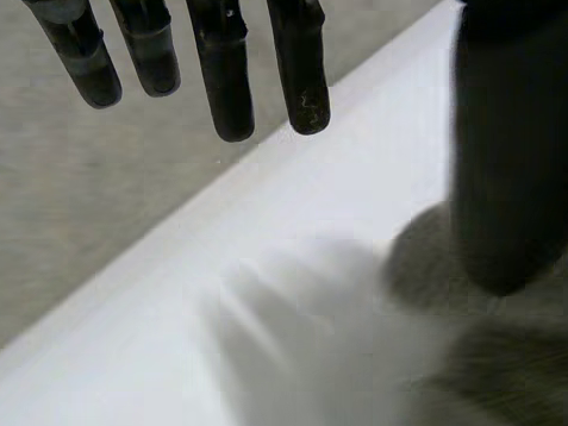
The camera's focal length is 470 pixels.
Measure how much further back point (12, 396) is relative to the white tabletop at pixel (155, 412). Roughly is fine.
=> 12 cm
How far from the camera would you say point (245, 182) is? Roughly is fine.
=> 50 cm
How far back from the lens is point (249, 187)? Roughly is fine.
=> 48 cm
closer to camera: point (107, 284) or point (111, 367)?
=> point (111, 367)
